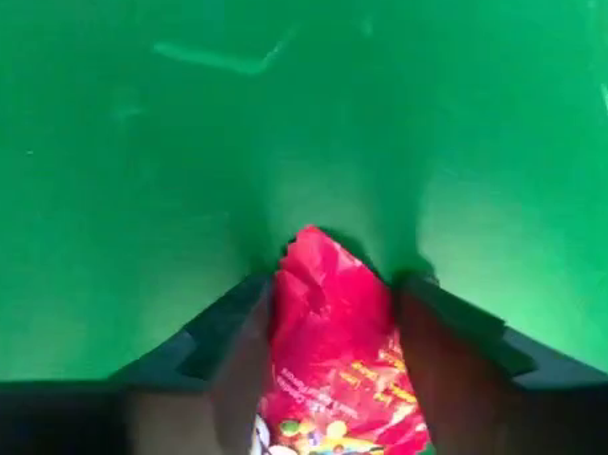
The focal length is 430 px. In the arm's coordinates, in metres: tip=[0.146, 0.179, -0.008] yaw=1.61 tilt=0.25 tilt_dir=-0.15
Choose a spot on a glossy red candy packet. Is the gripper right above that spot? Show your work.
Glossy red candy packet: pixel (339, 403)
Going straight down, the gripper lands at: (337, 289)
Offset right in the image ≈ 0.000 m
Offset up in the image ≈ -0.013 m
Image right, in the arm's axes = (cos(yaw), sin(yaw)) = (cos(1.61), sin(1.61)) = (-0.039, 0.999)
Image up, in the arm's axes = (-sin(yaw), cos(yaw)) = (-0.999, -0.039)
Move = offset right * image right + offset up * image up = 0.000 * (-0.039, 0.999) + (-0.013) * (-0.999, -0.039) = (0.013, 0.001) m
New position = tip + move = (0.146, 0.179) + (0.013, 0.001) = (0.159, 0.180) m
Distance to move = sqrt(0.013^2 + 0.001^2) = 0.013 m
Lined up (within 0.02 m)? 0.013 < 0.02, so yes
